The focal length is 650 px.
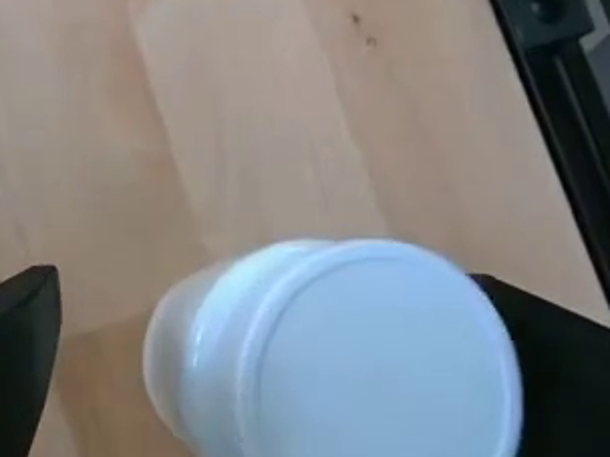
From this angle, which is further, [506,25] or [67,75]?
[506,25]

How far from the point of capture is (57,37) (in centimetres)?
14.5

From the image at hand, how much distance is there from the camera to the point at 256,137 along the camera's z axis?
159mm

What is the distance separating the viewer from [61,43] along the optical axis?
0.477 ft

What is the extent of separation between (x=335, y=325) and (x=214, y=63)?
102mm

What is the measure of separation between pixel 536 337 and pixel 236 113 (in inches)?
3.60

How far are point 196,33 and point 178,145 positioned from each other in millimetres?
30

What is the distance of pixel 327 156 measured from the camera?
164 millimetres

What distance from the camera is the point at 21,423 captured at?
9.0 centimetres

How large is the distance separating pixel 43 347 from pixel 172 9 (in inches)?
3.73

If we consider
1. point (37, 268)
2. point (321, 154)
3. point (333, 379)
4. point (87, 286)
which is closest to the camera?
point (333, 379)

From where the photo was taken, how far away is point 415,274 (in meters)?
0.079

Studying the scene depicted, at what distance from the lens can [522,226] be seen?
0.574 feet

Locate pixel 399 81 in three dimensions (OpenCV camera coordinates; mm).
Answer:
(24, -38, 172)

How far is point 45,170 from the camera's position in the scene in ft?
0.458

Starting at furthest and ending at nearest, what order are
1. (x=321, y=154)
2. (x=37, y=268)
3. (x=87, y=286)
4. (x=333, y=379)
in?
(x=321, y=154) > (x=87, y=286) > (x=37, y=268) > (x=333, y=379)

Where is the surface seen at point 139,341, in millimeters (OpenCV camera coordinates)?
(-37, 25, 142)

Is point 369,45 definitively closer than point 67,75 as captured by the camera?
No

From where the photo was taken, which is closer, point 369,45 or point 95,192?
point 95,192

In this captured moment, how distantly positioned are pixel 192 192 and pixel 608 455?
0.099m

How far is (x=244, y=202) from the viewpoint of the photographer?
155 millimetres

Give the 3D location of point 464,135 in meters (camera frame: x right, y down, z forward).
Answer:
(0.040, -0.024, 0.174)

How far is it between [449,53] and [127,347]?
0.362 ft
